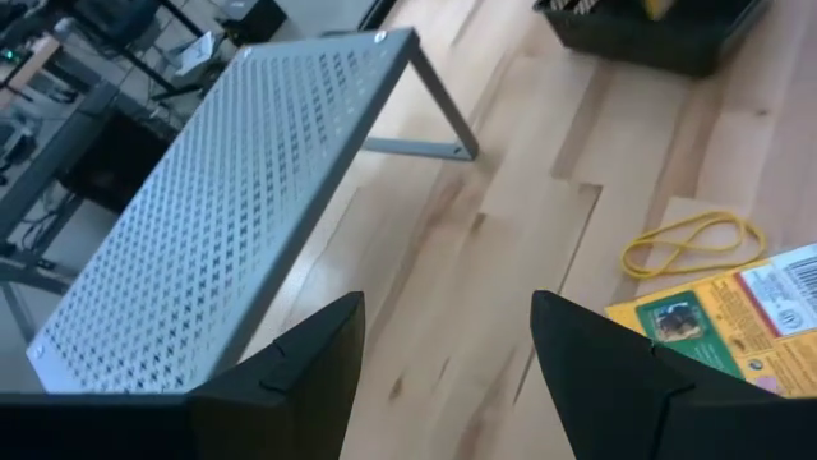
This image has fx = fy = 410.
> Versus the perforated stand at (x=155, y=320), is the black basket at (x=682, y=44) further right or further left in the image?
Right
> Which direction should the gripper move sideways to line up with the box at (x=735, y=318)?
Right
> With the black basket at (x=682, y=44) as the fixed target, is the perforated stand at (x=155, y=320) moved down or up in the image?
Up
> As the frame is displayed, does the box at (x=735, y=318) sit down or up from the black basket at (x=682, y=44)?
Down
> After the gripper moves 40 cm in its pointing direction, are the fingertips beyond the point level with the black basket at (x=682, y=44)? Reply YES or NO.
YES
